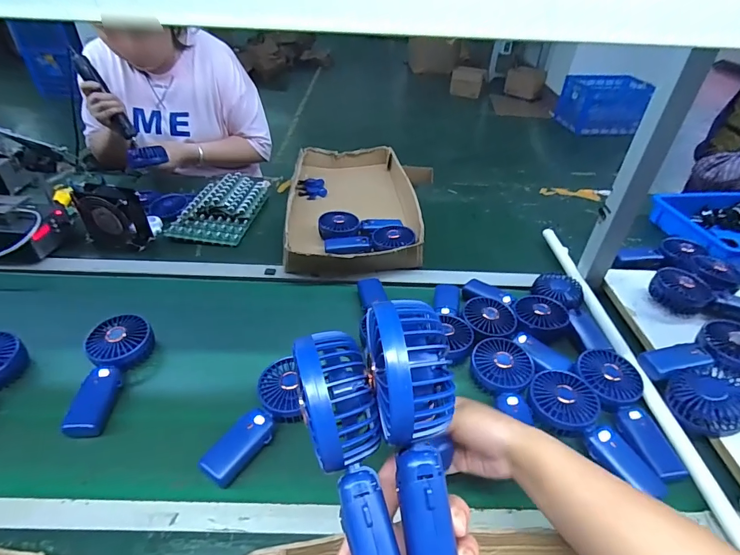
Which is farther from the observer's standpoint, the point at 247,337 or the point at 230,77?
the point at 230,77

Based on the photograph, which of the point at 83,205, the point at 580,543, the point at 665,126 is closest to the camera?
the point at 580,543

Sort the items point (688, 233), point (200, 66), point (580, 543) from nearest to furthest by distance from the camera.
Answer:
point (580, 543) < point (688, 233) < point (200, 66)

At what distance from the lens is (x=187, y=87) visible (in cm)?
106.1

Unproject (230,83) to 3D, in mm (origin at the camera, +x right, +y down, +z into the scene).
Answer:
(-372, -519, 1075)

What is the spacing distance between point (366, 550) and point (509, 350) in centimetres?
43.0

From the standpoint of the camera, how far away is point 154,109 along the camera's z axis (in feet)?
3.50

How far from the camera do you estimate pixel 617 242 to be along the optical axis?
2.330 feet

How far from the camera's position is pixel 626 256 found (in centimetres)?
83.5

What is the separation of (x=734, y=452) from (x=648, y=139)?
43.8 centimetres

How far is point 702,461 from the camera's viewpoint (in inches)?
19.12

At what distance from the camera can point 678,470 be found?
486 millimetres

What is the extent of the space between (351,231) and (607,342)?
508 mm

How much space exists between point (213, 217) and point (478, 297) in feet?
1.95

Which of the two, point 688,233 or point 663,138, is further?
point 688,233

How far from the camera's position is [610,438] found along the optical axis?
50.7 centimetres

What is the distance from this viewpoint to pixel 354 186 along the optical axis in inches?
41.64

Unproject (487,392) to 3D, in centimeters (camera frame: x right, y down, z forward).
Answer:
(16.9, 16.6, 57.9)

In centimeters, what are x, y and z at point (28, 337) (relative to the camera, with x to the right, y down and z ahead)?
(-64.5, 11.3, 76.1)

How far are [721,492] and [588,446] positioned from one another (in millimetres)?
137

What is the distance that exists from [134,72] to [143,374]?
0.85m

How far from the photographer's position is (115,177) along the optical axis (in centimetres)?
105.7

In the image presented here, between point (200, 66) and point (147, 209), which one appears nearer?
point (147, 209)
